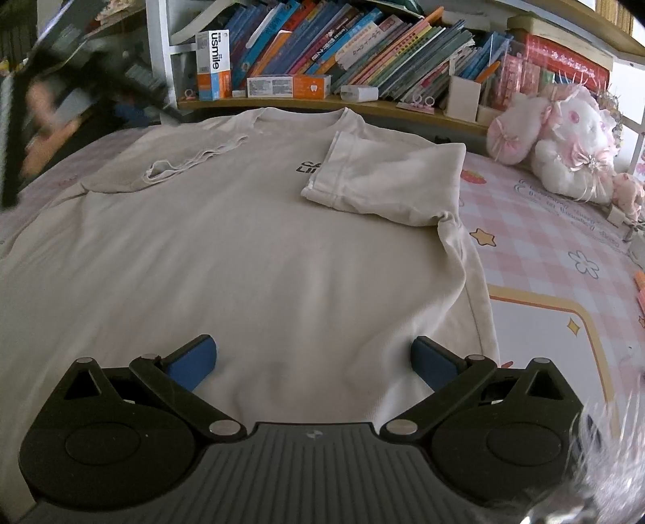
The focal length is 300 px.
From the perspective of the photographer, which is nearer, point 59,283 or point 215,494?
point 215,494

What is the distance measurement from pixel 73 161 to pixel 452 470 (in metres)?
0.671

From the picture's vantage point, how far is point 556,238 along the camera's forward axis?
0.789 ft

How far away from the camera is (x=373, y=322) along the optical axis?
6.48 inches

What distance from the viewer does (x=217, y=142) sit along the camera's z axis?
388 mm

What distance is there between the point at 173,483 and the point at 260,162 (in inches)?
13.18

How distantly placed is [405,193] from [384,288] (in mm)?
121

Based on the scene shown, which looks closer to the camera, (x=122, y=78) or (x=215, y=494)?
(x=215, y=494)

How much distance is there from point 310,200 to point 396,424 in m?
0.227

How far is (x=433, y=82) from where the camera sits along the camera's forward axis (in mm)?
418

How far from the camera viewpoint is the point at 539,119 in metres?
0.297

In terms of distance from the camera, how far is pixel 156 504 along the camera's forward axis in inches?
1.29

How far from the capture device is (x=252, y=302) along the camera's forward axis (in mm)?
176

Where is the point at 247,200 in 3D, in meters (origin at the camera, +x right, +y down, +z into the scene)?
(-0.060, -0.063, 0.263)

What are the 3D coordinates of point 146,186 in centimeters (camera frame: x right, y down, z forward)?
(-18.8, -9.5, 29.4)

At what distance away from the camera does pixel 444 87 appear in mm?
419

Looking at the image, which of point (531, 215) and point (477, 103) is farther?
point (477, 103)
